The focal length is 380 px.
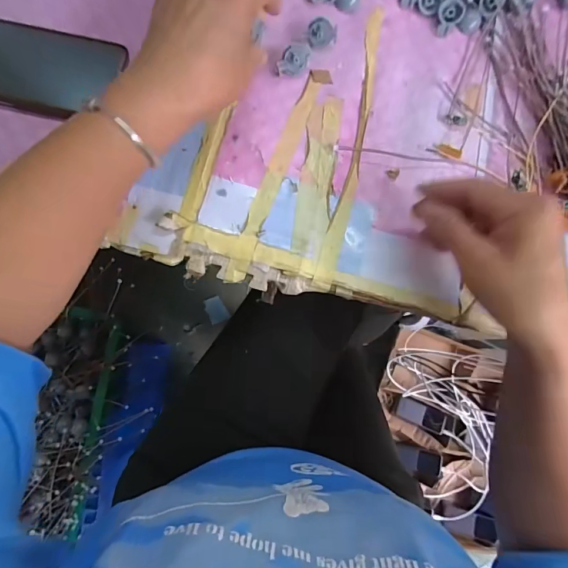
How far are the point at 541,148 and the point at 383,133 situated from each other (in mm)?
154

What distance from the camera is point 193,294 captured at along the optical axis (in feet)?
3.391

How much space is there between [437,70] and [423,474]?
90.1 centimetres

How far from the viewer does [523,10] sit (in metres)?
0.385

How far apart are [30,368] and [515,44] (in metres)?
0.515

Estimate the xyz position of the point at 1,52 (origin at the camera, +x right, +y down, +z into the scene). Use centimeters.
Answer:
(-24.6, -20.2, 33.0)

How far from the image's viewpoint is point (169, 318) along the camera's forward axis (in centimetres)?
102.2

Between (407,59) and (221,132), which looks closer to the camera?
(221,132)

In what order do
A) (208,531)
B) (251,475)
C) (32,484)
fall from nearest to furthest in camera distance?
(208,531)
(251,475)
(32,484)

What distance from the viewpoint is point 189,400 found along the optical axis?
438 millimetres

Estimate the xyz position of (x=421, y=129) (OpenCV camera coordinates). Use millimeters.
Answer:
(134, -150, 370)

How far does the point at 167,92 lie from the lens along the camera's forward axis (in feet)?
0.839

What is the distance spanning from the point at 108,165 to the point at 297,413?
328mm

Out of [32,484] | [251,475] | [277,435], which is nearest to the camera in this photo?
[251,475]

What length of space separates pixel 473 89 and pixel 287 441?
42.1 centimetres

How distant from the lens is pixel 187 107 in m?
0.268

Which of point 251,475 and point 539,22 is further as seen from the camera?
point 539,22

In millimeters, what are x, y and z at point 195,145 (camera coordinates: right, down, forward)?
(-81, -127, 348)

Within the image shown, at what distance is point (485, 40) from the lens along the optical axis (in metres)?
0.383

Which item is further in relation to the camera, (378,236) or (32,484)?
(32,484)

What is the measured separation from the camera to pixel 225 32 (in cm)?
25.9

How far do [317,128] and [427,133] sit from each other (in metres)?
0.109

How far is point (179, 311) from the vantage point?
3.384 feet
